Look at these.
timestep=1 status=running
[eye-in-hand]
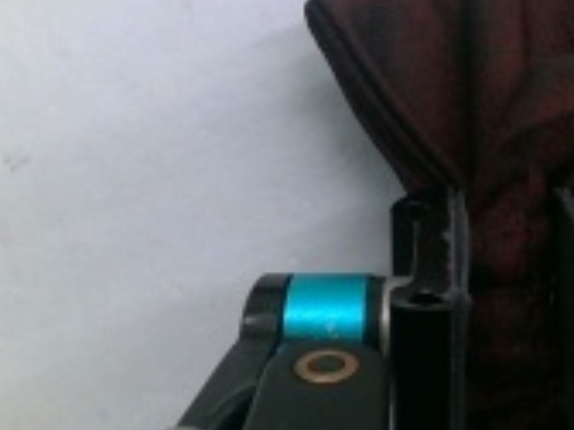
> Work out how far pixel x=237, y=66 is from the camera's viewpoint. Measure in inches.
approx. 5.1 in
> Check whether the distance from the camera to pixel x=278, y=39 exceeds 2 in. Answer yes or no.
yes
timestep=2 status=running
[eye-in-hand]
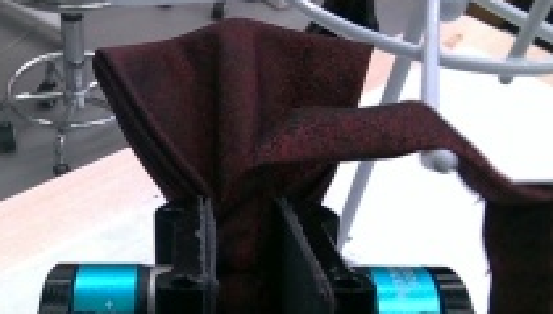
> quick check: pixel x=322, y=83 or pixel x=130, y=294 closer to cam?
pixel x=130, y=294
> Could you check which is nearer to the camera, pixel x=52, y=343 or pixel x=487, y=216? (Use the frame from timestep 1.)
pixel x=487, y=216
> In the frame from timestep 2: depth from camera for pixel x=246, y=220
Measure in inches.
approx. 3.9 in
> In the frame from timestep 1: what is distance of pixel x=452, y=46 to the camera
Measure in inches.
approx. 3.8 in
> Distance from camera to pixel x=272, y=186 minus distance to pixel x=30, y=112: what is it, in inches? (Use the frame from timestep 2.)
approx. -50.4 in
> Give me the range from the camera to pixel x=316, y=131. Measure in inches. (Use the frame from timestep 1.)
approx. 4.9 in
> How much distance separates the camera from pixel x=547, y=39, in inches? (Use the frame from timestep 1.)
approx. 3.7 in
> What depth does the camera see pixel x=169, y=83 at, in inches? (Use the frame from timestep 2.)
approx. 4.0 in
